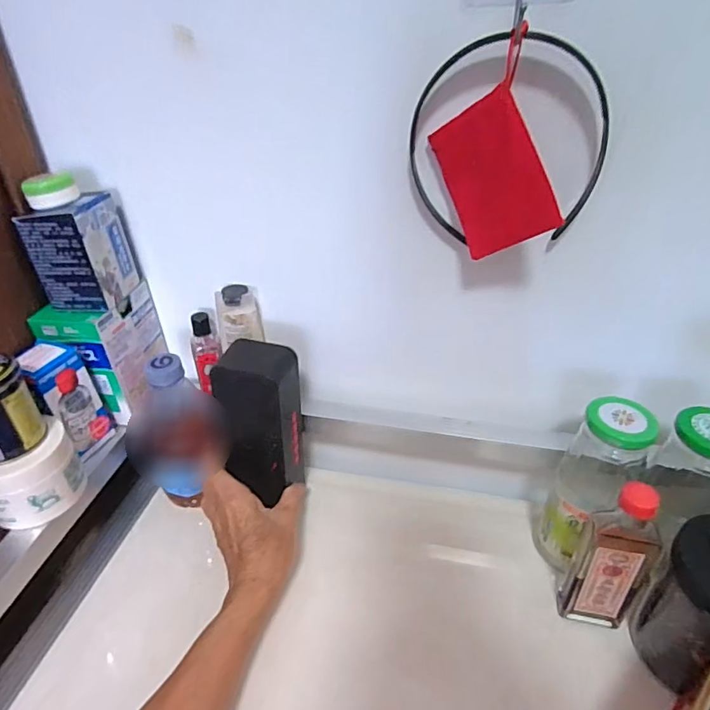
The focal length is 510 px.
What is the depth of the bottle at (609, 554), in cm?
38.1
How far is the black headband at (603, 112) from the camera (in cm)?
34.8
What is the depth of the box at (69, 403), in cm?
42.9
